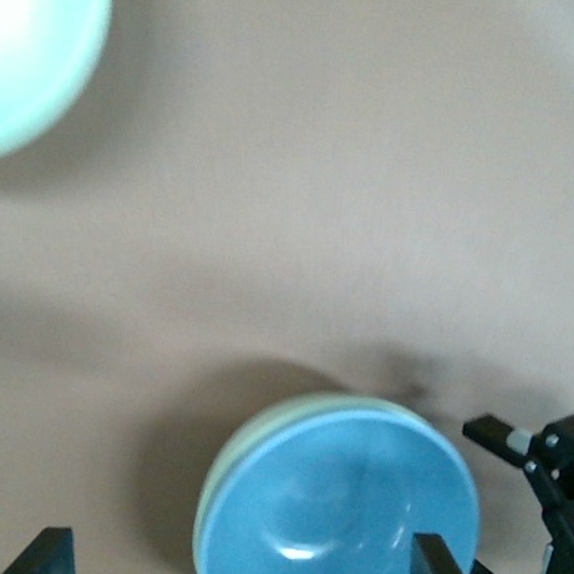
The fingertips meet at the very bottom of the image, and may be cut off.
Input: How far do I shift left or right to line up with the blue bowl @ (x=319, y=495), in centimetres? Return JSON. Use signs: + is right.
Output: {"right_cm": 3.2}
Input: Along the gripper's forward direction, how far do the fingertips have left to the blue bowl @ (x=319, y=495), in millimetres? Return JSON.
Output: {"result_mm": 144}
